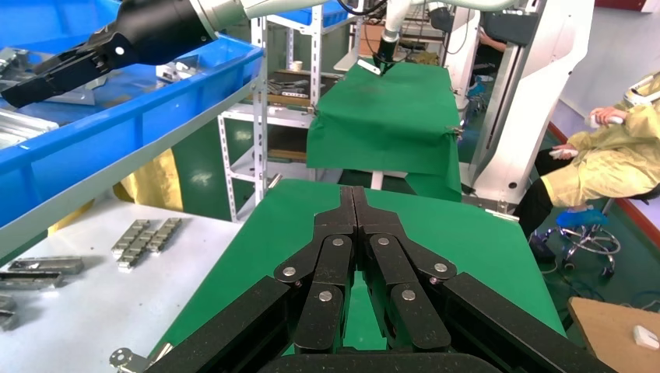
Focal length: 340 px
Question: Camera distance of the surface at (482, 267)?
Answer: 56.1 centimetres

